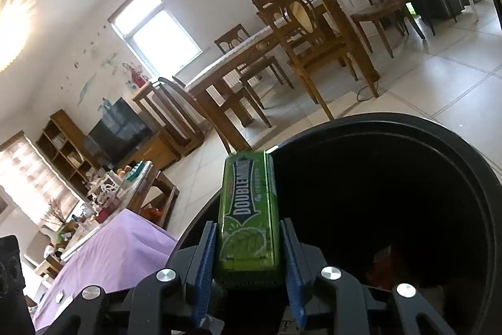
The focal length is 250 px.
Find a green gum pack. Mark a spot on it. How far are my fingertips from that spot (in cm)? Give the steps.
Where the fingertips would meet: pixel (250, 237), depth ≈ 12.9 cm
Green gum pack: pixel (249, 215), depth ≈ 12.3 cm
Ahead = object depth − fingertip depth = 12.3 − 12.9 = -0.6 cm
Right of the fingertips ≈ -0.1 cm
Down from the fingertips ≈ -1.3 cm
Total distance = √(ahead² + right² + down²) = √((-0.6)² + (-0.1)² + (-1.3)²) = 1.4 cm
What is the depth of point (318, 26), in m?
1.432
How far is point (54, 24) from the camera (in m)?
2.752
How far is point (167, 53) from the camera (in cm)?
324.4
